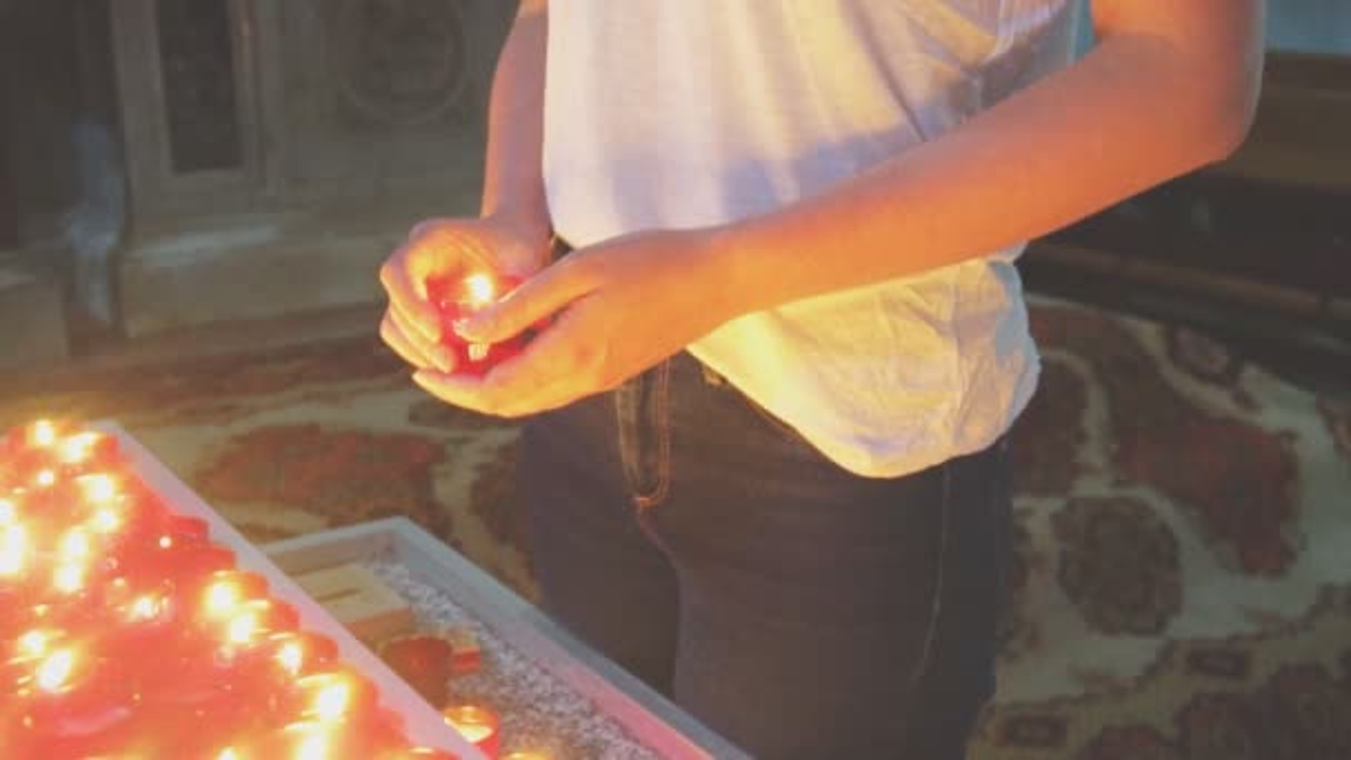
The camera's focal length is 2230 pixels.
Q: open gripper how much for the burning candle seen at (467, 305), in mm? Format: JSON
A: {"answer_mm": 47}
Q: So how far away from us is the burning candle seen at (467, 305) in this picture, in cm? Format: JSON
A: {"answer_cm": 118.3}
